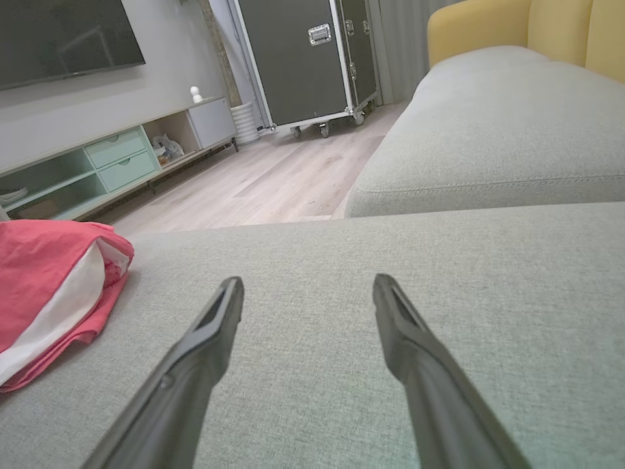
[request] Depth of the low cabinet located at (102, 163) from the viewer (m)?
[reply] 1.910 meters
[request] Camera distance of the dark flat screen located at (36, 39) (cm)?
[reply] 183.4 centimeters
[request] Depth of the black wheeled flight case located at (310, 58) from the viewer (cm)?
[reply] 241.0 centimeters
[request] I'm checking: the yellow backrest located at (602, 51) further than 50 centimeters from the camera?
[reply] Yes
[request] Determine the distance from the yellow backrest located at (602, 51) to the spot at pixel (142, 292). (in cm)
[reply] 140.6 centimeters
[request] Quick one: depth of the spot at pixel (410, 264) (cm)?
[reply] 25.2 centimeters
